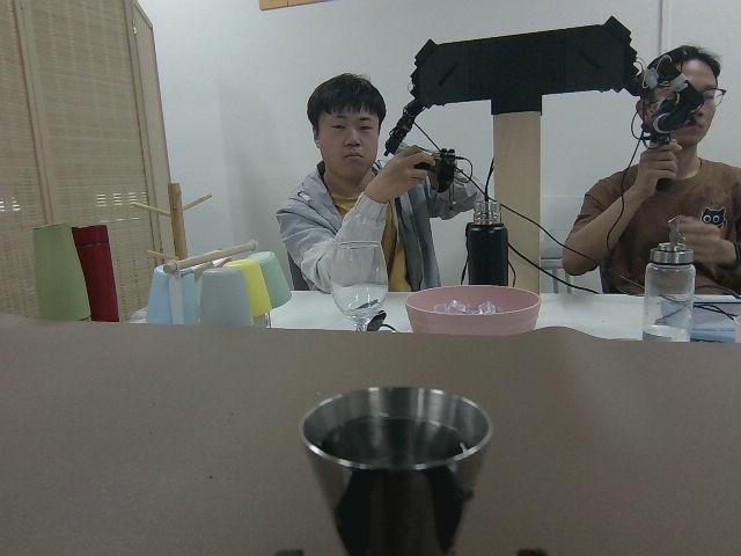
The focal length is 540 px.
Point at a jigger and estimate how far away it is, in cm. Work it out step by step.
Position in the image: (389, 485)
Edge pixels: (314, 471), (478, 471)
Size in pixels = 478 - 314 = 164 px
Real size ≈ 6.1 cm
Distance = focal length * real size / size in pixels = 540 * 6.1 / 164 = 20.1 cm
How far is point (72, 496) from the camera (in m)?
0.316
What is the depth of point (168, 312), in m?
0.768
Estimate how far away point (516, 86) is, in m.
1.086
